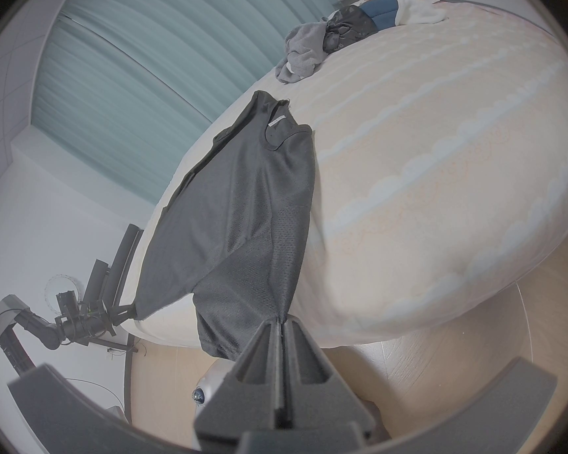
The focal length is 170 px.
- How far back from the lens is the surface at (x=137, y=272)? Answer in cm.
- Estimated at 51.9 centimetres.
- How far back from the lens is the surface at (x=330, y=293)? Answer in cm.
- Estimated at 10.7 centimetres.
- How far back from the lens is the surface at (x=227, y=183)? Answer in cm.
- Estimated at 26.2 centimetres.
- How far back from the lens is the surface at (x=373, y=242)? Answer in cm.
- Estimated at 10.2 centimetres.
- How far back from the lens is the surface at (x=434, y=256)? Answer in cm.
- Estimated at 7.8 centimetres.
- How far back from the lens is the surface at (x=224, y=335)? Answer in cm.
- Estimated at 13.4 centimetres.
